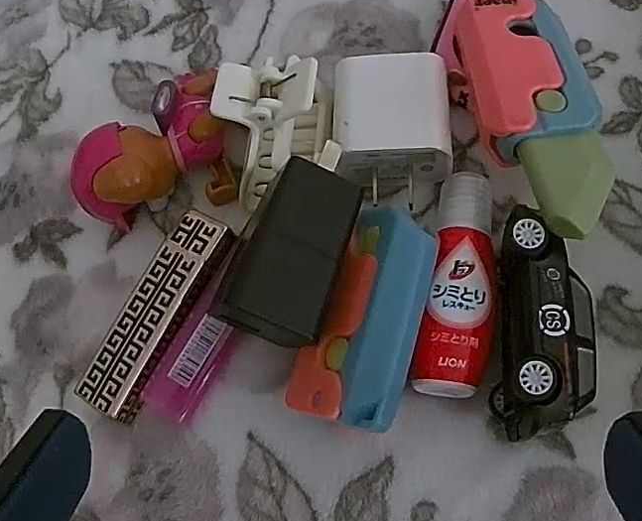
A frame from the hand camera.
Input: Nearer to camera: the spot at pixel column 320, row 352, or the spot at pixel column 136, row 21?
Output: The spot at pixel column 320, row 352
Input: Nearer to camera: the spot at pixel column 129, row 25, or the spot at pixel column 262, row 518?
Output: The spot at pixel column 262, row 518
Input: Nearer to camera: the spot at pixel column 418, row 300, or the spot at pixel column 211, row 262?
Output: The spot at pixel column 418, row 300
